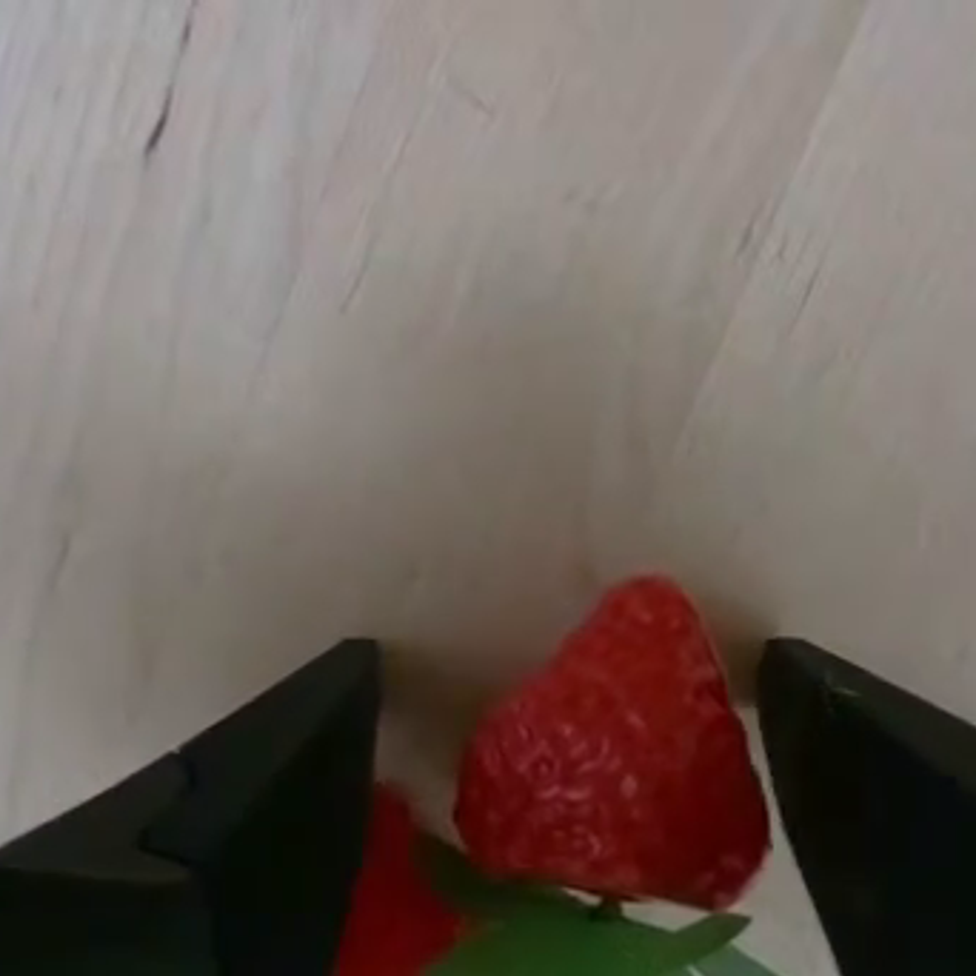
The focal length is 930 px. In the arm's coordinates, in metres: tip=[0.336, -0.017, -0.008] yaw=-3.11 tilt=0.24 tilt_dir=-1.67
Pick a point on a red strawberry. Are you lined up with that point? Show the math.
Red strawberry: pixel (609, 809)
Going straight down, the gripper lands at: (547, 685)
Gap right in the image ≈ 0.002 m
Gap up in the image ≈ -0.002 m
Image right, in the arm's axes = (cos(yaw), sin(yaw)) = (cos(-3.11), sin(-3.11)) = (-1.000, -0.032)
Image up, in the arm's axes = (-sin(yaw), cos(yaw)) = (0.032, -1.000)
Move = gap right × image right + gap up × image up = 0.002 × (-1.000, -0.032) + (-0.002) × (0.032, -1.000) = (-0.002, 0.002) m
Target = tip + move = (0.336, -0.017) + (-0.002, 0.002) = (0.334, -0.015) m
Length of the move = √((-0.002)² + 0.002²) = 0.003 m
Lined up (within 0.02 m)? 0.003 < 0.02, so yes
